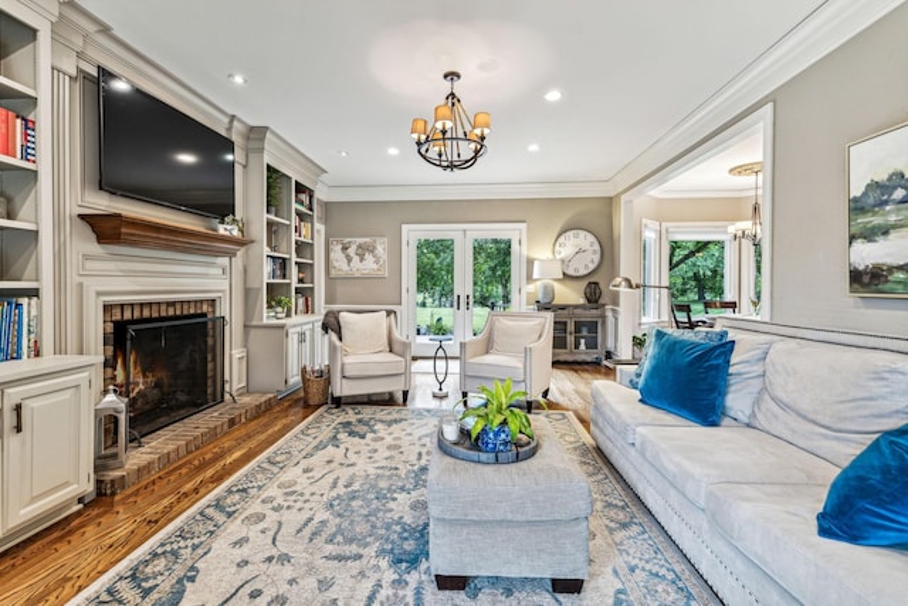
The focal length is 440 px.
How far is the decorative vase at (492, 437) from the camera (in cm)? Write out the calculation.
Opposite edges: (476, 443), (512, 443)
True size ≈ 15.7 cm
Size in the image = 512 − 476 = 36 px
Distance from the camera = focal length × true size ÷ size in the image = 440 × 15.7 ÷ 36 = 191.9 cm
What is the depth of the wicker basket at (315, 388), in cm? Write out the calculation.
Opposite edges: (315, 367), (315, 406)
True size ≈ 38.2 cm
Size in the image = 406 − 367 = 39 px
Distance from the camera = focal length × true size ÷ size in the image = 440 × 38.2 ÷ 39 = 431.0 cm
